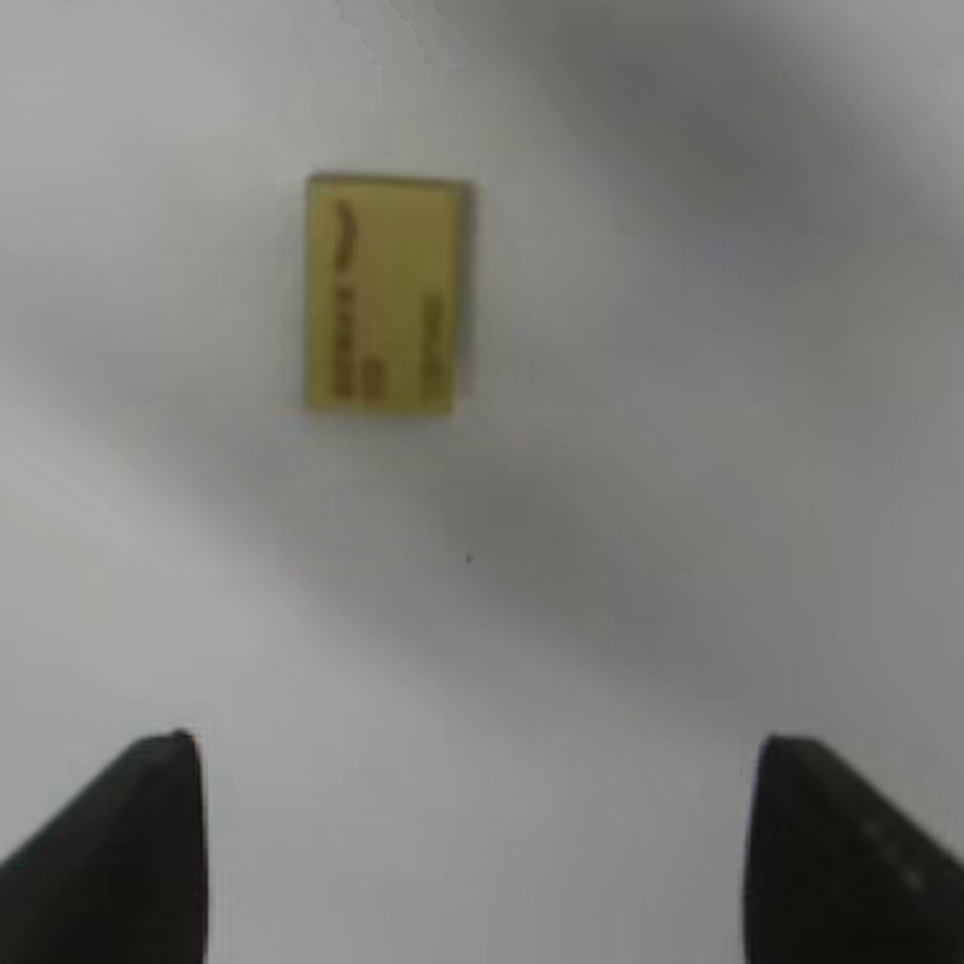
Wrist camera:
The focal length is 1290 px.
the eraser measured width: 22 millimeters.
longest side of the eraser: 32 millimeters.
the table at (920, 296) → the eraser at (385, 296) length: 78 millimeters.
measured depth of the table: 188 millimeters.
